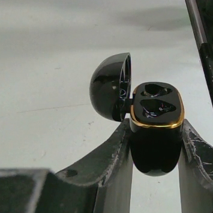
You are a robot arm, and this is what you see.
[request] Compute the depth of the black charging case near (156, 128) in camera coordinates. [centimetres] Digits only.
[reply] 9.8
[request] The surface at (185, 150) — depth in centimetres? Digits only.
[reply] 9.7
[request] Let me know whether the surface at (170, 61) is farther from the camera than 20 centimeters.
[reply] Yes.
